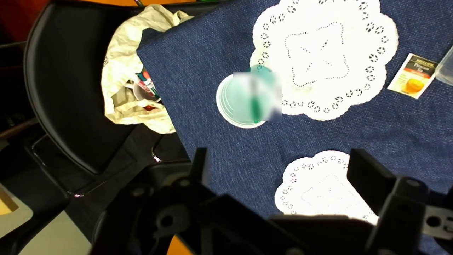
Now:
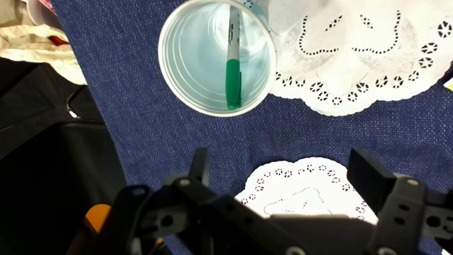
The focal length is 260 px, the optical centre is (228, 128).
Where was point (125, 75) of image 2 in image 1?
[196, 119]
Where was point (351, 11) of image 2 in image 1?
[316, 59]
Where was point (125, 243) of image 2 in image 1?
on the gripper
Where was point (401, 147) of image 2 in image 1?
[380, 133]
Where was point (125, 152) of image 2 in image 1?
hidden
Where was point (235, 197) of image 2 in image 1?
[277, 189]
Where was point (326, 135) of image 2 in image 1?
[328, 134]
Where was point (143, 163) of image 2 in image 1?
[213, 176]
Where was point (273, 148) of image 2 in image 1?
[296, 150]
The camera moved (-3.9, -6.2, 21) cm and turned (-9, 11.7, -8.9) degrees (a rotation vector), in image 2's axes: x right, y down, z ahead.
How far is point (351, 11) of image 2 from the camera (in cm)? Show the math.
Same point in image 1: (316, 59)
Lens distortion: small
Without the rotation = (316, 59) rotated by (9, -11.7, 8.9) degrees = (276, 29)
Shift in x = 276 - 351 = -75 px
Pixels from centre = 276 - 228 = 48 px
Depth = (focal length * move right - pixels from centre * move ahead) / shift = (260 * (-3.9) - 48 * 21) / (-75) = (-1014 - 1008) / (-75) = -2022 / (-75) = 27.0 cm
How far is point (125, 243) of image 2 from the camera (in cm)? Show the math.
Same point in image 1: it moves with the camera, so can't triangulate
Depth by eye ≈ 8.1 cm
